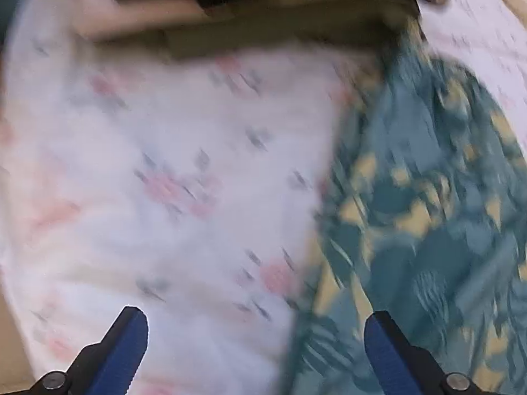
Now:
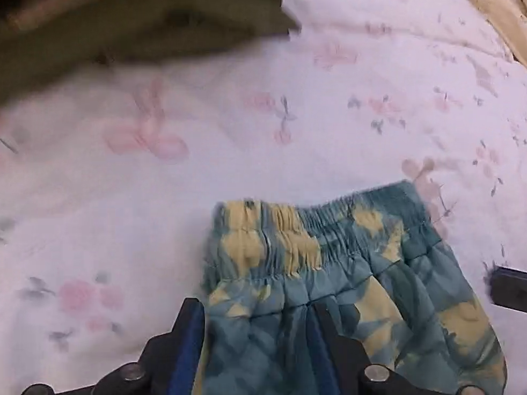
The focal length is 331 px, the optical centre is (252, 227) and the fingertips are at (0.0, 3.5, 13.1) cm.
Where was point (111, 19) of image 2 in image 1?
[333, 13]
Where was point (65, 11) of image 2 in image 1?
[316, 1]
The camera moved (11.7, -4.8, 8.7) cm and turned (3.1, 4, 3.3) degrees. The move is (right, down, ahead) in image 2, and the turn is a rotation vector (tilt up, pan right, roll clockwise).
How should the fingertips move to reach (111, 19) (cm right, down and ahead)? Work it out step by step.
In image 1: (333, 13)
Lens distortion: too large to triangulate
Depth ≈ 14.5 cm
Right of the camera ≈ -7.9 cm
Down from the camera ≈ -11.6 cm
From the fingertips = (right, down, depth) - fingertips = (-7.9, -11.6, 14.5) - (0.0, 3.5, 13.1) = (-7.9, -15.1, 1.4) cm
Between the fingers? no
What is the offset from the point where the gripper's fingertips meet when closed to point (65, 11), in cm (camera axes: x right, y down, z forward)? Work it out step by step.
In image 1: (316, 1)
Lens distortion: too large to triangulate
Depth ≈ 12.5 cm
Right of the camera ≈ -9.9 cm
Down from the camera ≈ -11.4 cm
From the fingertips = (right, down, depth) - fingertips = (-9.9, -11.4, 12.5) - (0.0, 3.5, 13.1) = (-9.9, -14.9, -0.6) cm
Between the fingers? no
